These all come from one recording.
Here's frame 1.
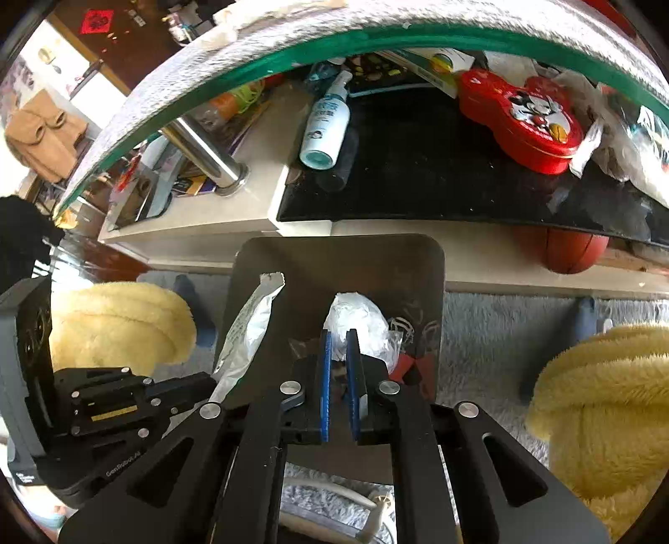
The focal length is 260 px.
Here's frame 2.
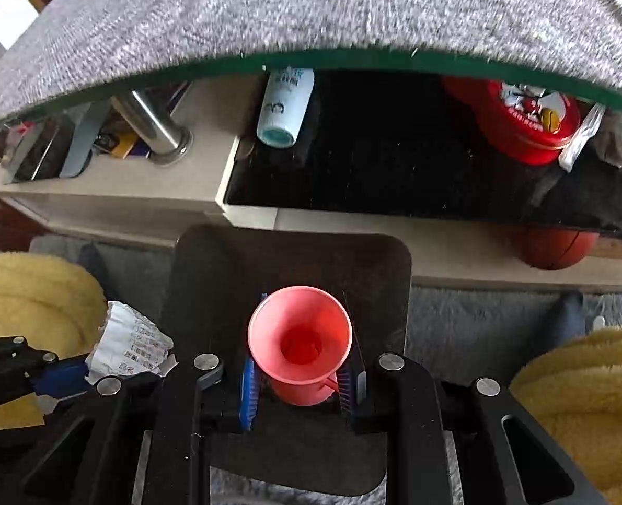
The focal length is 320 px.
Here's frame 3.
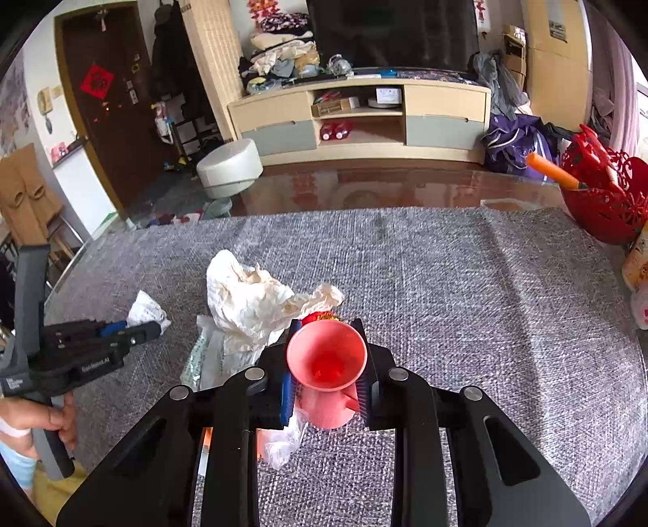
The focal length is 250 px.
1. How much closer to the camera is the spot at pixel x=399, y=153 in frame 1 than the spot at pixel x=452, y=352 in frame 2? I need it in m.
0.158
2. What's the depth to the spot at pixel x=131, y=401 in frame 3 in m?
0.162
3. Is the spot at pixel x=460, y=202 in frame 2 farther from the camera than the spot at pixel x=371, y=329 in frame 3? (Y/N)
Y
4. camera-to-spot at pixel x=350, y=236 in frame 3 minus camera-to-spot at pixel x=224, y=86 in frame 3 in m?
-0.838
